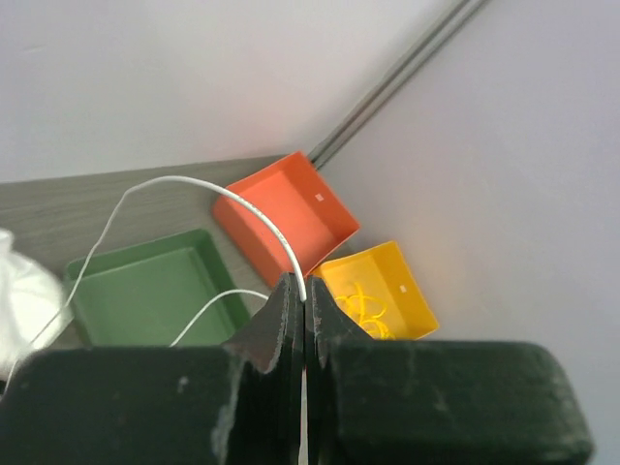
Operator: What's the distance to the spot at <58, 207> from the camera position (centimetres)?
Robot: Approximately 49.0 centimetres.
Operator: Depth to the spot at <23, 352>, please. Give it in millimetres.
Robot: Approximately 371 millimetres.
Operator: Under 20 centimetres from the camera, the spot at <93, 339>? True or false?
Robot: False.
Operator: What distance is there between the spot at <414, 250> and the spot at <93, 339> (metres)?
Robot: Approximately 0.538 metres.
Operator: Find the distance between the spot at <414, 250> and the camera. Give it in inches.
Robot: Approximately 28.4 inches.
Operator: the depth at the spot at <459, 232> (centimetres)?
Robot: Approximately 64.9 centimetres.
